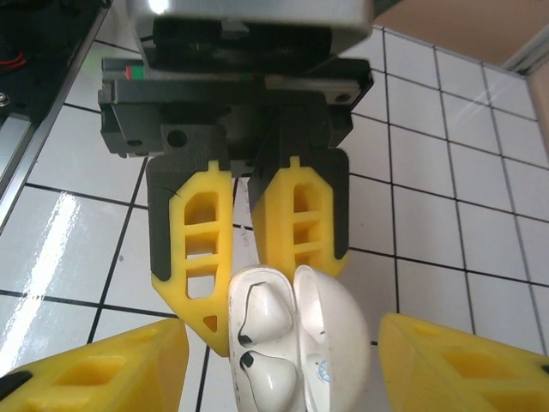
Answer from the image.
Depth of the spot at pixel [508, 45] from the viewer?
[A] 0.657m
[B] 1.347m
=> A
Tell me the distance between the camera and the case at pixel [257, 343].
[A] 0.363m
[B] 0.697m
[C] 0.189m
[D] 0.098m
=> D
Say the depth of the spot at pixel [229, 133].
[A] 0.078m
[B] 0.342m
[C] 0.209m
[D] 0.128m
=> D
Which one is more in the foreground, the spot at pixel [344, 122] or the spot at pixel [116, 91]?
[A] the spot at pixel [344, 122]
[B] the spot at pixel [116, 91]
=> B
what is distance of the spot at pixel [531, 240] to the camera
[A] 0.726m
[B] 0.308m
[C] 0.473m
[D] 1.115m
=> C
